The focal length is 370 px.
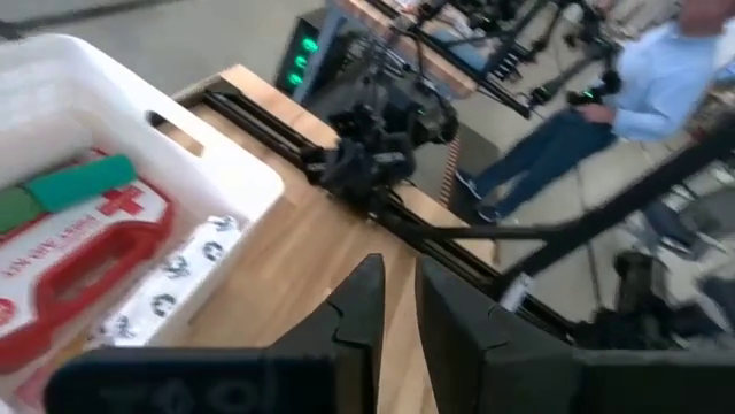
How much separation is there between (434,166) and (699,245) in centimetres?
206.1

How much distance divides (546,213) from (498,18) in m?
1.790

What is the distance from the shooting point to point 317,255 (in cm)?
66.1

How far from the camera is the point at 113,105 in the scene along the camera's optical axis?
44.3cm

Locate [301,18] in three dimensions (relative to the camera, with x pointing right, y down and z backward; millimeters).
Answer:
(-372, -1037, -2007)

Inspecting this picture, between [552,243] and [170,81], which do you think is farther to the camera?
[170,81]

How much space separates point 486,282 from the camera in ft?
2.710

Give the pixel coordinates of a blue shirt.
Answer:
(643, 104)

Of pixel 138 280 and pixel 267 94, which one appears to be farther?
pixel 267 94

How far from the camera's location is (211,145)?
1.446ft

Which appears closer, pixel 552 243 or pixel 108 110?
pixel 108 110

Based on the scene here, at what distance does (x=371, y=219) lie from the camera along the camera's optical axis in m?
0.784

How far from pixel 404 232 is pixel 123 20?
221.7 centimetres

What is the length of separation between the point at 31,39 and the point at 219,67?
2.025 metres

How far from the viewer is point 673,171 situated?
557mm

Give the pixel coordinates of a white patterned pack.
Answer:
(172, 276)

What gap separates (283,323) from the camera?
55.5 centimetres

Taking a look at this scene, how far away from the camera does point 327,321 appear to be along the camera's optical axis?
6.6cm

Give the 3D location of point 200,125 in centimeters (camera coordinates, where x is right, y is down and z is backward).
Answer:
(-19.9, -9.9, -43.4)
